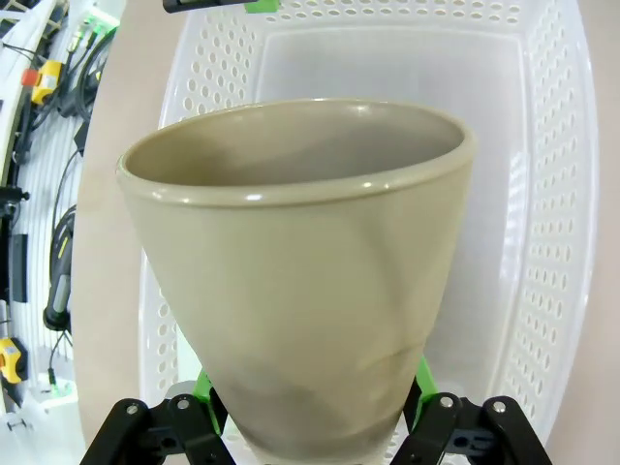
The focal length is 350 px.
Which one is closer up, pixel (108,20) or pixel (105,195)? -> pixel (105,195)
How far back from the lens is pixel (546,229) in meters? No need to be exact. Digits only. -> 0.16
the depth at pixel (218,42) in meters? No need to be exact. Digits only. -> 0.19
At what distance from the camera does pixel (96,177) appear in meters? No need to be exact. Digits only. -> 0.30
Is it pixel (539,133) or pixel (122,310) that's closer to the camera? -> pixel (539,133)
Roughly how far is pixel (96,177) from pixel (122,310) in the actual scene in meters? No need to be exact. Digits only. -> 0.14
